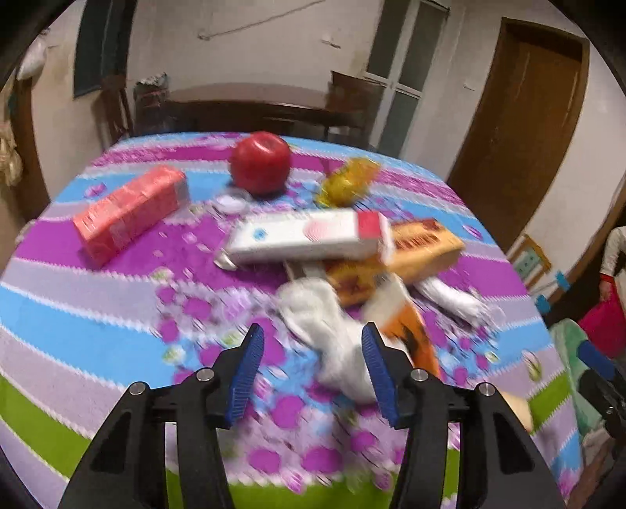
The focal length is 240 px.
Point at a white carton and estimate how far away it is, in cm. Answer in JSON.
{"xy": [305, 239], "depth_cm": 17.8}
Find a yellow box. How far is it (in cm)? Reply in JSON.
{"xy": [423, 246], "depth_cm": 19.1}
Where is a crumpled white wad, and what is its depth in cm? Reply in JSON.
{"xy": [333, 333], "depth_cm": 14.2}
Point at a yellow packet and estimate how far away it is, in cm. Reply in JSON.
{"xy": [348, 184], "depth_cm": 27.5}
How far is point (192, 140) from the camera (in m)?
0.370
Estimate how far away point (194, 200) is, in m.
0.242
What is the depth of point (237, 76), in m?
1.369
